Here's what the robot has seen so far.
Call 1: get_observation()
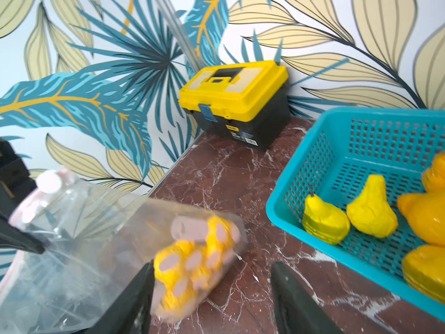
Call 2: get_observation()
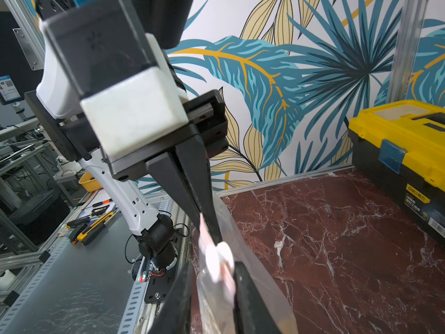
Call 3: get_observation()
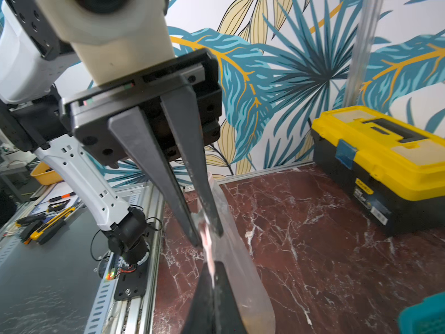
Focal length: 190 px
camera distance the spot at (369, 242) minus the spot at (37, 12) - 325 mm.
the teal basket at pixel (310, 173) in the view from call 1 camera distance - 384 mm.
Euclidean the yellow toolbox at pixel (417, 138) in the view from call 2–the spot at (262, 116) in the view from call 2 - 376 mm.
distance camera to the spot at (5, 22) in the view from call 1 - 406 mm.
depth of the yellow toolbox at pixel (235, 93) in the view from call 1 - 468 mm.
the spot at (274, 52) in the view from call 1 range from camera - 504 mm.
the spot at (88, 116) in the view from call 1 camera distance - 567 mm.
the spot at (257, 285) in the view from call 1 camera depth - 363 mm.
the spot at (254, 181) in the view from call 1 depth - 513 mm.
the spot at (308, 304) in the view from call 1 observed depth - 69 mm.
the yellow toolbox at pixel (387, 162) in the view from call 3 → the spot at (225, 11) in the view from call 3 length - 527 mm.
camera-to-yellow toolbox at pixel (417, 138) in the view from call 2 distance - 423 mm.
